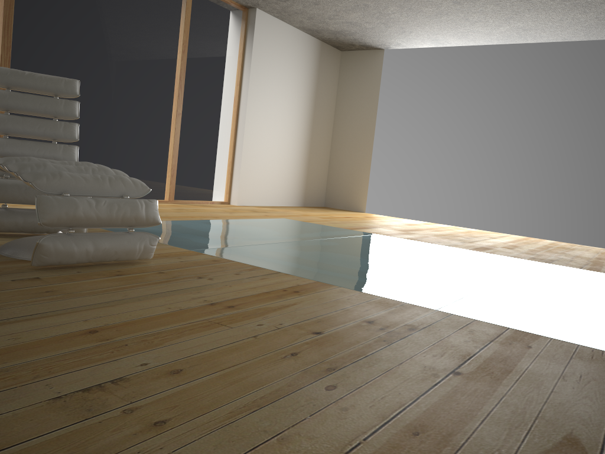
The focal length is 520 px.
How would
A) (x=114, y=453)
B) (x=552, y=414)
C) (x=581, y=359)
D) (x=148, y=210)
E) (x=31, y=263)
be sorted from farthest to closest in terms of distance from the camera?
(x=148, y=210), (x=31, y=263), (x=581, y=359), (x=552, y=414), (x=114, y=453)

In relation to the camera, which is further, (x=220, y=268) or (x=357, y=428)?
(x=220, y=268)

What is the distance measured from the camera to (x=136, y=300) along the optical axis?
5.99 ft

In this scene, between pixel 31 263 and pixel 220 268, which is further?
pixel 220 268

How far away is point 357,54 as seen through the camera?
8.03 metres

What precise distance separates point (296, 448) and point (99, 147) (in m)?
4.66

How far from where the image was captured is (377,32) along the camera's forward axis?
695 cm

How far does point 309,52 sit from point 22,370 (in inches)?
271

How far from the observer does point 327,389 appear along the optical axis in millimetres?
1242

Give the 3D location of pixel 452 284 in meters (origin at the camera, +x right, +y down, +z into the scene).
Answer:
(0.80, 0.39, 2.79)

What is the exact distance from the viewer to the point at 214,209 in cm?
573

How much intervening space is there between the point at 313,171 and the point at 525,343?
6.27m

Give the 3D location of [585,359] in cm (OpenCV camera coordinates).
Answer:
(92, 48, 170)

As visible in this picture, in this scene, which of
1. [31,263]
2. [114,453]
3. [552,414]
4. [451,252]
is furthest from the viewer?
[451,252]

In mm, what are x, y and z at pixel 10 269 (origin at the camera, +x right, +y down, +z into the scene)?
(-1155, 229, 2070)

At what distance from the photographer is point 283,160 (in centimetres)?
731

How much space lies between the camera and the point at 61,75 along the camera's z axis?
4.66 metres

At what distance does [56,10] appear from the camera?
4541 millimetres

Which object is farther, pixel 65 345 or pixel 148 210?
pixel 148 210

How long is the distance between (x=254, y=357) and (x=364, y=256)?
6.91ft

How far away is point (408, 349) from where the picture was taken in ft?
5.27

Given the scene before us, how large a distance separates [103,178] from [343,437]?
1.77 m

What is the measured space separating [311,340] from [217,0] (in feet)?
17.7
